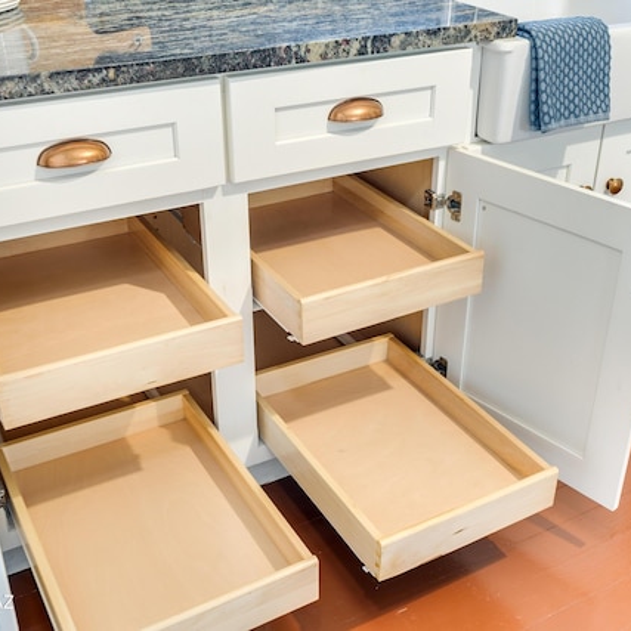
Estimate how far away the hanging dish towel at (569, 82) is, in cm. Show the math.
Endpoints: (563, 18), (563, 127)
Real span ~ 19.7 cm
Apparent span = 127 - 18 = 109 px
Focal length ~ 850 px
Distance from the camera = focal length * real span / apparent span = 850 * 19.7 / 109 = 153.6 cm
